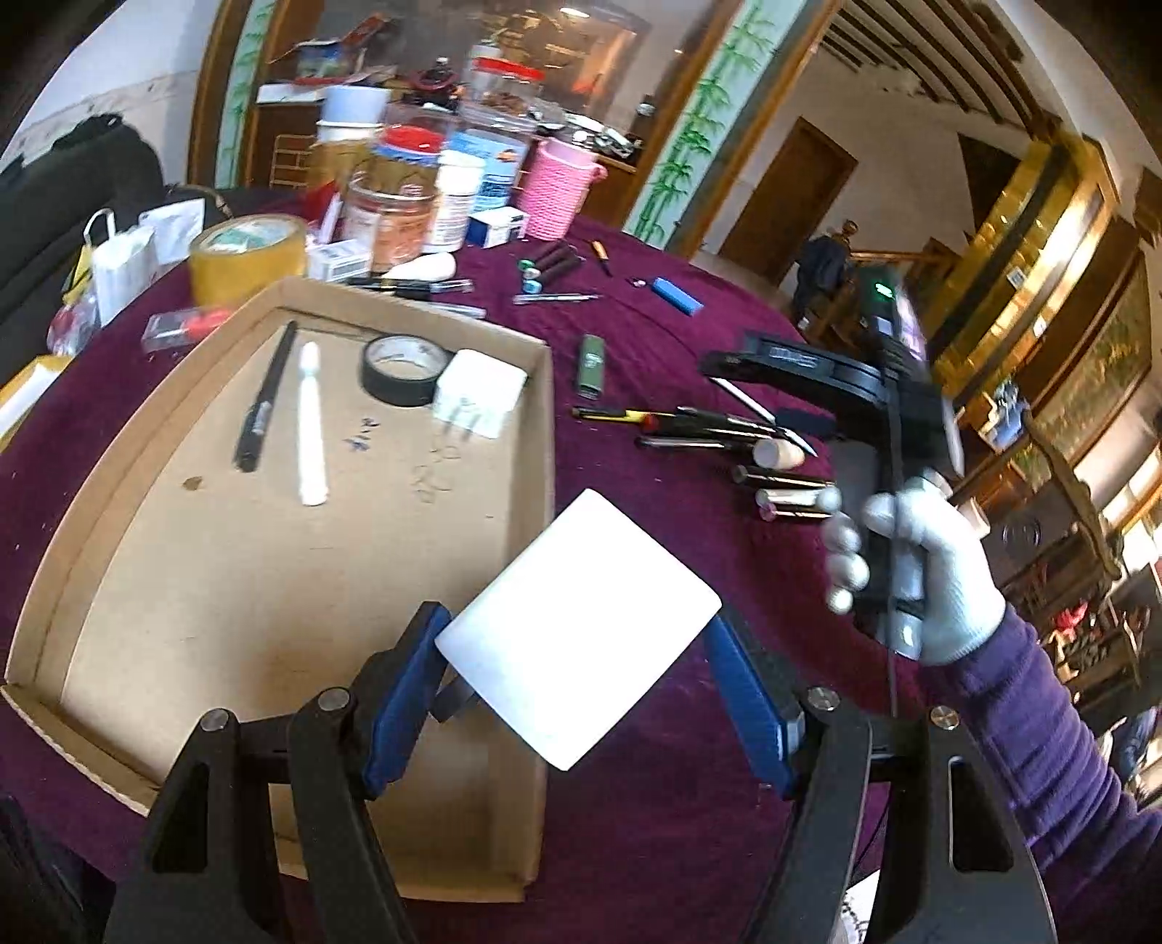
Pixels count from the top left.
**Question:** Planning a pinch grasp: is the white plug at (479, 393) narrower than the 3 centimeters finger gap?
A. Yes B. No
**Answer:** B. No

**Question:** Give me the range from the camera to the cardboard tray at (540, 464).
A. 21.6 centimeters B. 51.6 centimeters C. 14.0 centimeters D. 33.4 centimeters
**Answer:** A. 21.6 centimeters

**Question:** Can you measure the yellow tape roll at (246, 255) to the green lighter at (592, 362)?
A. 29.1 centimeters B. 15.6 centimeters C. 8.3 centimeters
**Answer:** A. 29.1 centimeters

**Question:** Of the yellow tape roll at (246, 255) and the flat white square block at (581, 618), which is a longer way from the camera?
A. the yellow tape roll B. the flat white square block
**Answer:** A. the yellow tape roll

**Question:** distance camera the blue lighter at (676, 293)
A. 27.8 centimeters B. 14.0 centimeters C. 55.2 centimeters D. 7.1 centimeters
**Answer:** C. 55.2 centimeters

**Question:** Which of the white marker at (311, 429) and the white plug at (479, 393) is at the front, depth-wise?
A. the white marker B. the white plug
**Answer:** A. the white marker

